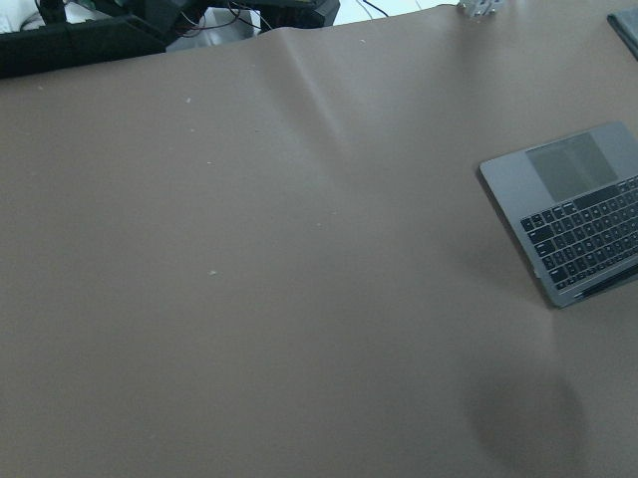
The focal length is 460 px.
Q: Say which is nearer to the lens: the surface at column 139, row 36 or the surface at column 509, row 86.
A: surface at column 139, row 36
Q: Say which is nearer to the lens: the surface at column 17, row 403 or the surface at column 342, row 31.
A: surface at column 17, row 403
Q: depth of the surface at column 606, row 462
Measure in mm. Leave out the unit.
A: 518
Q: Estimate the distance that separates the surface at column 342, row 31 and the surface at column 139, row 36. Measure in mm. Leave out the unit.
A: 284
